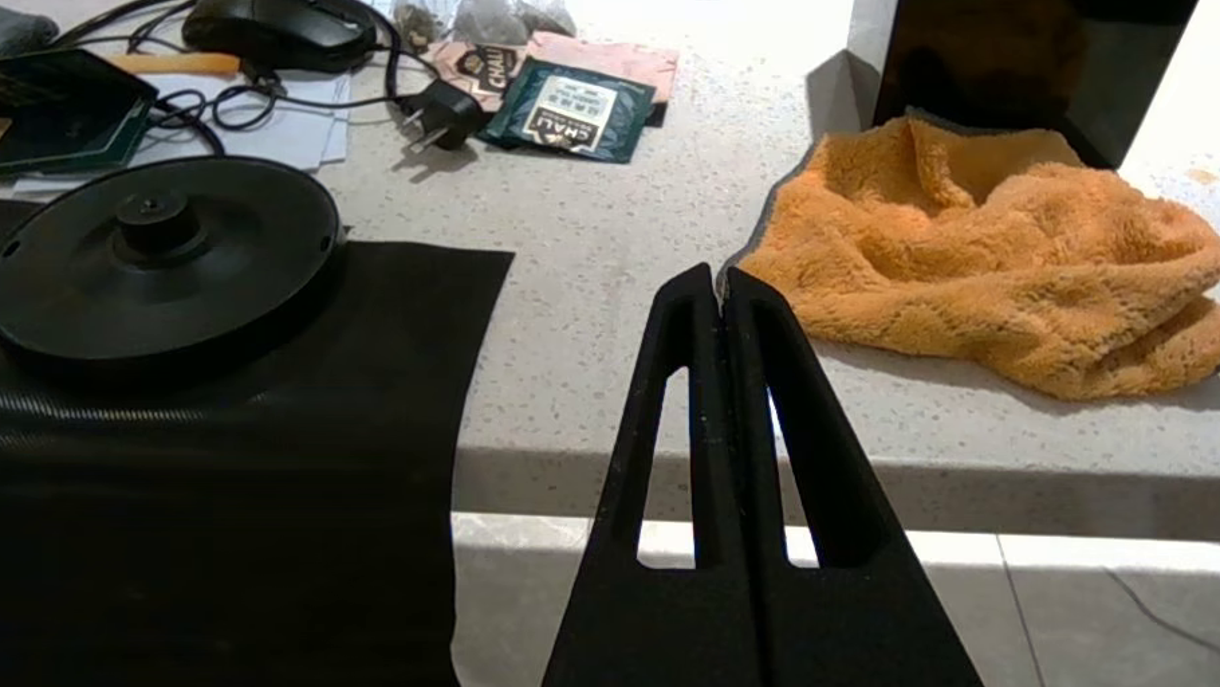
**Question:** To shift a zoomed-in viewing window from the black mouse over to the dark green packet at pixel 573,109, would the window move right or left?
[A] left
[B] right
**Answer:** B

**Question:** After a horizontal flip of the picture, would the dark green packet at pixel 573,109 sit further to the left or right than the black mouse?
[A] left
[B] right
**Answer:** A

